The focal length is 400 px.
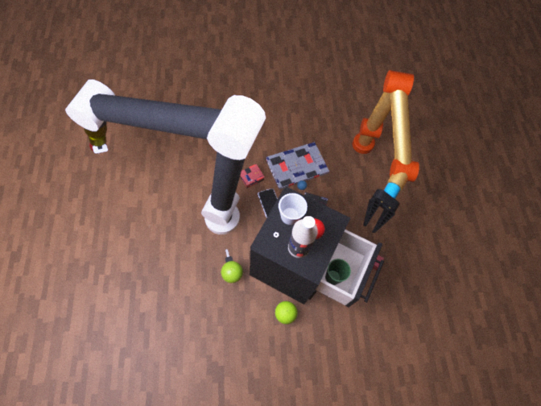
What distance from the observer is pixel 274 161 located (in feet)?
5.419

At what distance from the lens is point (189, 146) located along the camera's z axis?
5.504 feet

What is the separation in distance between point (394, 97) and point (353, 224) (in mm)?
513

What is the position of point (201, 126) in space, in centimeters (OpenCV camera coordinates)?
(-16.5, -18.4, 94.7)

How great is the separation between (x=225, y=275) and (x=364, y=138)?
2.592 feet

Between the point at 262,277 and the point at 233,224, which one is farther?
the point at 233,224

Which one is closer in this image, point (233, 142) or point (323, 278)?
point (233, 142)

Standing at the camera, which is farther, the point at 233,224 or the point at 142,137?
the point at 142,137

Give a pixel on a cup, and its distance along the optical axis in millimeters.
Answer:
(292, 208), 1233 millimeters

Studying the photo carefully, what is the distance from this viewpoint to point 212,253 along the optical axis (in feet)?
4.892

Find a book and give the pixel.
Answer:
(297, 165)

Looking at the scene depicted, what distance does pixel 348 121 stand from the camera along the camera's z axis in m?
1.774

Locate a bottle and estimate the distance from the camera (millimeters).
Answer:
(303, 237), 1033 millimeters

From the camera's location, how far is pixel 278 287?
1.412 meters

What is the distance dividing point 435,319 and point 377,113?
768 millimetres

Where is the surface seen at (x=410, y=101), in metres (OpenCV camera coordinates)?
(0.643, -0.463, 1.838)

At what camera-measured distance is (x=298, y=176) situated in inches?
64.11

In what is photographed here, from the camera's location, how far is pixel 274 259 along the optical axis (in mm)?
1167

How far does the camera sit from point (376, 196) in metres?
1.311

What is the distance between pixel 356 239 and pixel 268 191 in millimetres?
465
